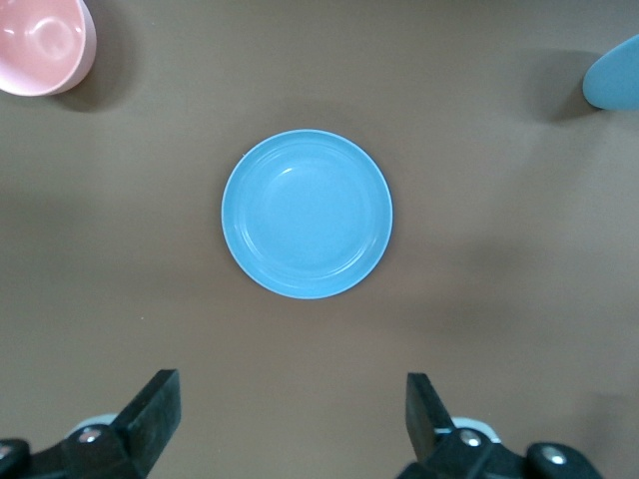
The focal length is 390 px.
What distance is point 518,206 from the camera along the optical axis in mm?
465

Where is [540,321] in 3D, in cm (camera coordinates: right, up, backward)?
(28.1, -10.4, -49.3)

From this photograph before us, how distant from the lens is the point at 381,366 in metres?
0.513

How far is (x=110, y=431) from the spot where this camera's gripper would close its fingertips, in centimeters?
7.3

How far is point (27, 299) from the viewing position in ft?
1.672

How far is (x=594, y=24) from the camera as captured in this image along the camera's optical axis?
1.389 ft

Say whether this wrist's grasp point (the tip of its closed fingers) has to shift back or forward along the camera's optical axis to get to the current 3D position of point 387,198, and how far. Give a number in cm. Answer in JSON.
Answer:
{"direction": "forward", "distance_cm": 28.8}

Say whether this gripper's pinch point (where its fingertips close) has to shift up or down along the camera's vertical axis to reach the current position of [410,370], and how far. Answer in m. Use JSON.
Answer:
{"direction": "down", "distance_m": 0.113}

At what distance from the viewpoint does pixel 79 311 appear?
51.1 centimetres

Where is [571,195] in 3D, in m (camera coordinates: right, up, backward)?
(0.300, 0.055, -0.460)

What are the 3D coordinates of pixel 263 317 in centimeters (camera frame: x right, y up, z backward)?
(-7.7, -10.0, -50.4)

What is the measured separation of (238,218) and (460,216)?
270mm

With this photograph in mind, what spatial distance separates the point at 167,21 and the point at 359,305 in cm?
40.7

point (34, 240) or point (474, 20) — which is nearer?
point (474, 20)

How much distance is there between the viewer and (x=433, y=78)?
1.441ft

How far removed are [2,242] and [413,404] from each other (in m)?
0.575

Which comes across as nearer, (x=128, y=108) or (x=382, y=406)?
(x=128, y=108)

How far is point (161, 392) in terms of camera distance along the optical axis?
0.132 meters

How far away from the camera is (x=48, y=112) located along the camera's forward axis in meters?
0.460

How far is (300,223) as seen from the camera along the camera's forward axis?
1.553ft

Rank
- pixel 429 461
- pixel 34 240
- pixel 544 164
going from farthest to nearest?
pixel 34 240 > pixel 544 164 > pixel 429 461

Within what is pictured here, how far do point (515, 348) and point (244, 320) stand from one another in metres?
0.357

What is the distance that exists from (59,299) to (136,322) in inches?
4.18

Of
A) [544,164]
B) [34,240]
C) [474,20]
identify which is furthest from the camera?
[34,240]

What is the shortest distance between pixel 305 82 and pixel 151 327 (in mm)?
370

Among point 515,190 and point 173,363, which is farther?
point 173,363

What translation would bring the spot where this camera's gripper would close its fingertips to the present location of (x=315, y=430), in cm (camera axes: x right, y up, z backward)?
(0.1, -20.4, -37.2)
